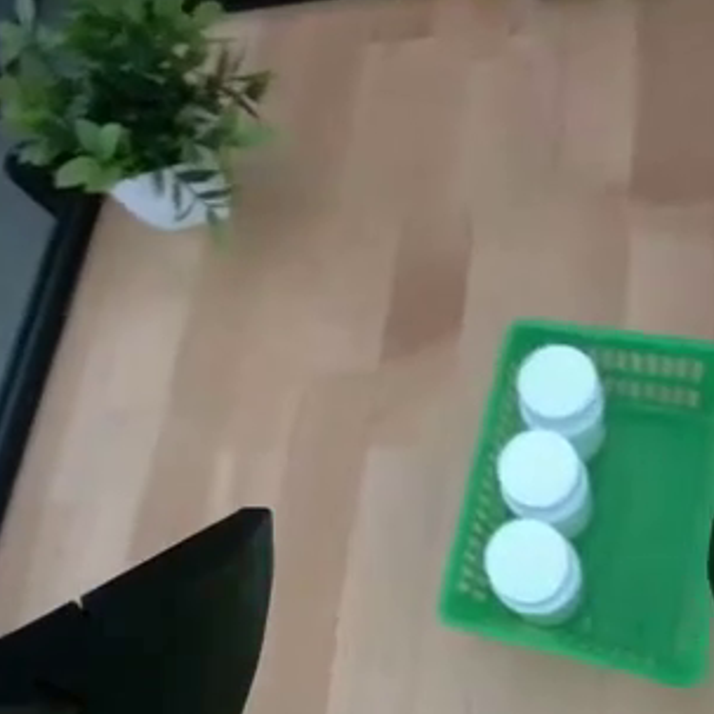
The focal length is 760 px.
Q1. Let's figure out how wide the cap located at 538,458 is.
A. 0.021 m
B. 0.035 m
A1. B

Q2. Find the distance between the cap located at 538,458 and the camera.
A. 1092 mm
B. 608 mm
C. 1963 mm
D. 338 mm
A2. D

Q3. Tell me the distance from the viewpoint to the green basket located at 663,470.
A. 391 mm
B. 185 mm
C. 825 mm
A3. A

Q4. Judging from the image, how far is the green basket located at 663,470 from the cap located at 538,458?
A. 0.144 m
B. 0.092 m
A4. B

